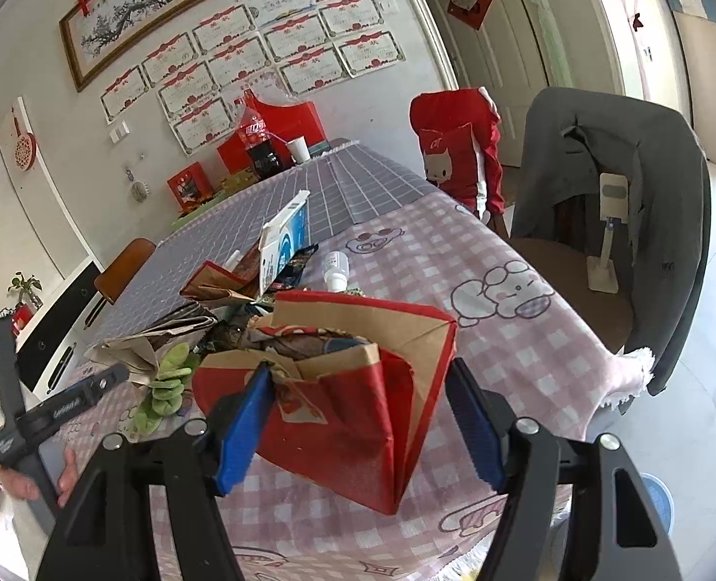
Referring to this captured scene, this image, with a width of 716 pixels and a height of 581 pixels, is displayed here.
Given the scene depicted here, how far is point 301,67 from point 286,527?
1472 millimetres

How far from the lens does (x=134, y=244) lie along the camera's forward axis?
0.996 meters

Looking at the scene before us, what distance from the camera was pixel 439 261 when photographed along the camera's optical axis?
0.904 feet

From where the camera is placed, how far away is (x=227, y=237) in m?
0.620

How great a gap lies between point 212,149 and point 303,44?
634 mm

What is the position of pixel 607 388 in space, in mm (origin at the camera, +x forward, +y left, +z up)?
(127, -145, -57)

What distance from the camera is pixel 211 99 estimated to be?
3.474ft

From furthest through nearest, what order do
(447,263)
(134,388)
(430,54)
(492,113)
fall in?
1. (430,54)
2. (492,113)
3. (134,388)
4. (447,263)

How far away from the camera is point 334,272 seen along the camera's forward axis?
0.964ft

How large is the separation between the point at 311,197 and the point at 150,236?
47.95 inches

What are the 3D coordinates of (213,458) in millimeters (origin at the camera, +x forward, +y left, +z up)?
(64, 37, -43)

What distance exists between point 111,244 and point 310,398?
1.794 metres

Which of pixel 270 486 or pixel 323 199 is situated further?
pixel 323 199

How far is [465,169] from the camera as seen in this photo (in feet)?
2.797

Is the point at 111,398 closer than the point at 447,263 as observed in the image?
No

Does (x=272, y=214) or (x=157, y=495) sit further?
(x=272, y=214)

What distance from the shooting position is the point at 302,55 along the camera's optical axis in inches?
40.93

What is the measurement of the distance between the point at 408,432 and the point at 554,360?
12.1 centimetres

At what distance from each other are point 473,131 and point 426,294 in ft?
2.492

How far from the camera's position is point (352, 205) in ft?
1.543

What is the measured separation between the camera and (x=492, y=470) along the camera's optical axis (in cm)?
6.4

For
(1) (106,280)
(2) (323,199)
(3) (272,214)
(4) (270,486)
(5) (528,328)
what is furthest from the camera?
(1) (106,280)

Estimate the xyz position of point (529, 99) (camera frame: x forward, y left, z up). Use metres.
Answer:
(1.583, -1.196, 1.331)
